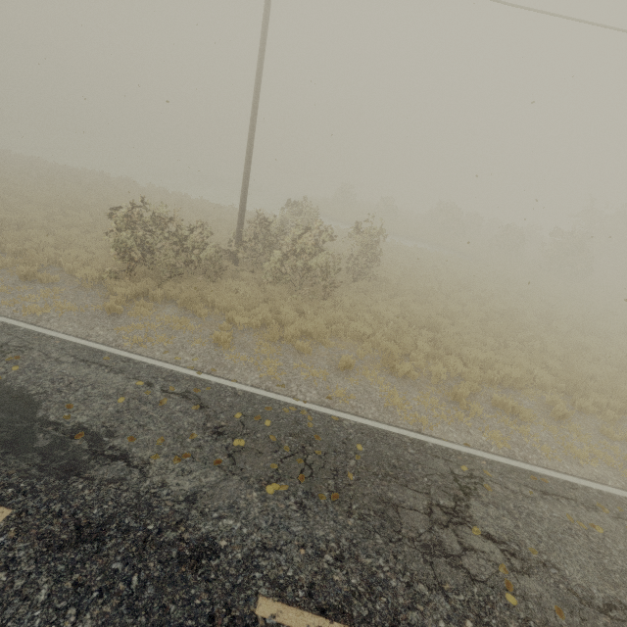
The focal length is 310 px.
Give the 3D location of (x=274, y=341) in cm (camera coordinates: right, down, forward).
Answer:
(-114, 83, 927)

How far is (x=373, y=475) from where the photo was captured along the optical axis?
5699 millimetres

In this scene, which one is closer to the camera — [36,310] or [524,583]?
[524,583]

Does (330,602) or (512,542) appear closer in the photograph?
(330,602)

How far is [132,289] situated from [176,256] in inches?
85.6

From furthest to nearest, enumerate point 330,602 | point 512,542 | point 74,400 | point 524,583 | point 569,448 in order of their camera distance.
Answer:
point 569,448, point 74,400, point 512,542, point 524,583, point 330,602

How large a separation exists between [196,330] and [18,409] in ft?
13.8

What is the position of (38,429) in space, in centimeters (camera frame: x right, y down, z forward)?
(-464, 196, 529)

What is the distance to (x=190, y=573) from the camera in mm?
3939

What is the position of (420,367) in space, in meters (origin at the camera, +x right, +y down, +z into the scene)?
(3.25, 1.65, 9.51)

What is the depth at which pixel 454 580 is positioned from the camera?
440cm

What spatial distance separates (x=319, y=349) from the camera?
9.48 metres

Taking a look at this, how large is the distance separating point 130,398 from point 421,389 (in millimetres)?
7040

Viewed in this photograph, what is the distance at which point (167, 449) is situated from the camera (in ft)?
17.7

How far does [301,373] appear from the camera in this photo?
8234 mm

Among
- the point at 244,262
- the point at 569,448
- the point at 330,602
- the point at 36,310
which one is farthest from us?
the point at 244,262

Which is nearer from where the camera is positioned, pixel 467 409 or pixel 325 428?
pixel 325 428

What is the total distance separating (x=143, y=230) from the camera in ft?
34.8

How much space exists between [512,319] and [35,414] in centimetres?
1656

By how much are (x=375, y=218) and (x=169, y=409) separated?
29546 mm

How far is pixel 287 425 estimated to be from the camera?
21.0 ft

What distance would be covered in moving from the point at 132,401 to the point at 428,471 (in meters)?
5.94

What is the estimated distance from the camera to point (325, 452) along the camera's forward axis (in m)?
5.98
